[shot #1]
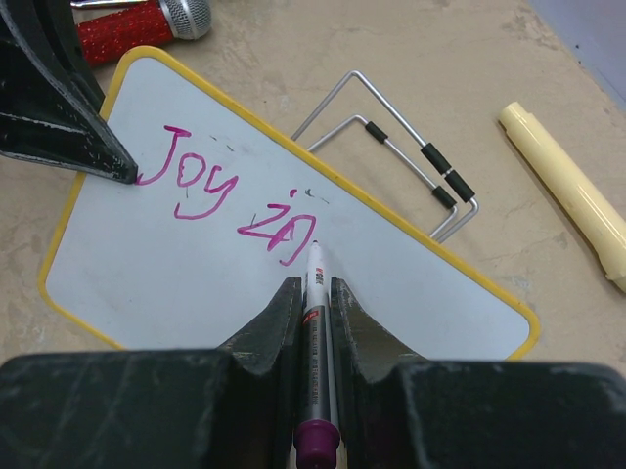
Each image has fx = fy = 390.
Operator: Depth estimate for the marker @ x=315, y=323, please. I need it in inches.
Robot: 4.7
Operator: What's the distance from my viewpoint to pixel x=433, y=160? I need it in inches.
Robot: 11.7
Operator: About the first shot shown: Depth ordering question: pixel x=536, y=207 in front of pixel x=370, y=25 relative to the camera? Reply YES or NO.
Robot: YES
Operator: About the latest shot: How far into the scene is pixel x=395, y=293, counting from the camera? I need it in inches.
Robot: 9.2
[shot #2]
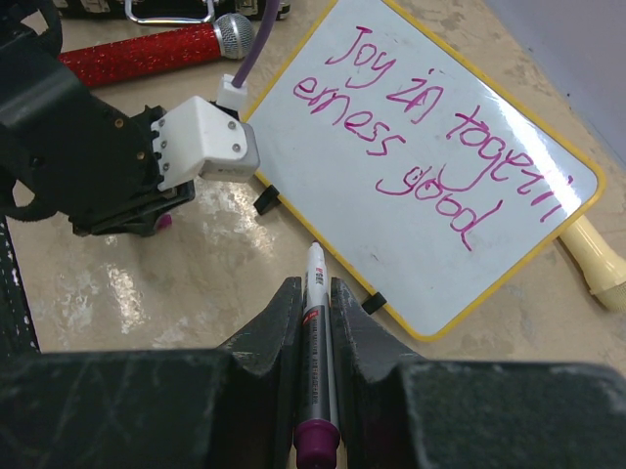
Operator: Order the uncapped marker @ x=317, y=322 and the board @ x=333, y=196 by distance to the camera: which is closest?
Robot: uncapped marker
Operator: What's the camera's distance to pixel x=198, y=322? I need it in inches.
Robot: 14.5
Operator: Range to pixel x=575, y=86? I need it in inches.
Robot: 22.1
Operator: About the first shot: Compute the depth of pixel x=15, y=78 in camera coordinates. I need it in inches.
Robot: 8.2
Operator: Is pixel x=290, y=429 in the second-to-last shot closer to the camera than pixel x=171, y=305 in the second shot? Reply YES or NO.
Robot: YES
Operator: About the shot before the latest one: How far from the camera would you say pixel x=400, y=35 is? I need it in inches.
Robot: 18.1
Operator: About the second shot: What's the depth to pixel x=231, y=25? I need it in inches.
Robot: 17.6
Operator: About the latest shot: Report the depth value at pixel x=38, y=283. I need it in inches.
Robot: 14.2
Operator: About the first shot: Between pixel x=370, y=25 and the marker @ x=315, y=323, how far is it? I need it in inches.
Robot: 17.7
